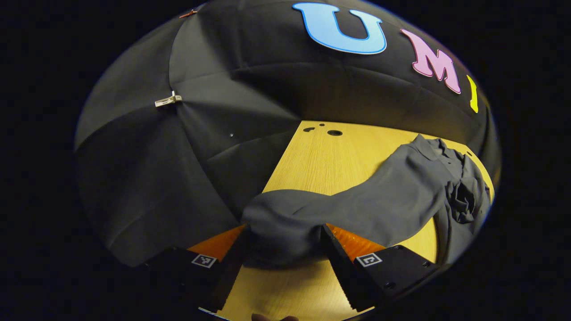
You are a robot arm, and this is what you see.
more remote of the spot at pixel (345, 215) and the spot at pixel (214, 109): spot at pixel (214, 109)
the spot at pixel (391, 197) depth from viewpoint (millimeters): 198
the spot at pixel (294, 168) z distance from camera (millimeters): 317
